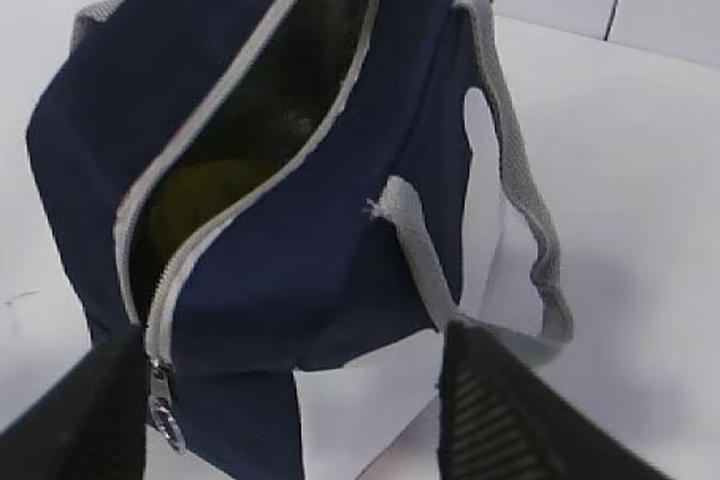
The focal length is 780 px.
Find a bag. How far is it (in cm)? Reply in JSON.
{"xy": [252, 143], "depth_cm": 42.2}
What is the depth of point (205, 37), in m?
0.32
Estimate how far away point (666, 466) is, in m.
0.38
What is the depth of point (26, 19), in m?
0.71
